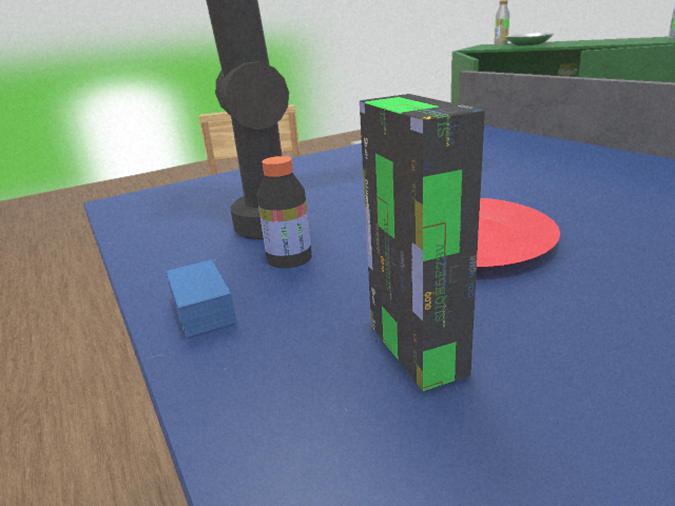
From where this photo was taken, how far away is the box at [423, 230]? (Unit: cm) Roughly 28.6 cm
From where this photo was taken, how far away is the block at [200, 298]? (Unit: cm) Roughly 41.4 cm
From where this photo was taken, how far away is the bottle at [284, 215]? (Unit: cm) Roughly 50.0 cm
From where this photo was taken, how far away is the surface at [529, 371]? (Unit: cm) Roughly 34.9 cm
